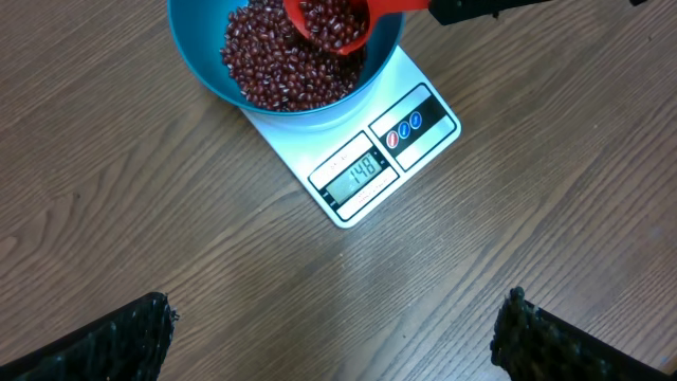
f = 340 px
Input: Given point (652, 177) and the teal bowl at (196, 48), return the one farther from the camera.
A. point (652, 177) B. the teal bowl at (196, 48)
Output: A.
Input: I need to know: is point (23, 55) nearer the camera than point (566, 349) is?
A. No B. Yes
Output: A.
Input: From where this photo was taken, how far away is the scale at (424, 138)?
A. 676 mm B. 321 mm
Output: B.
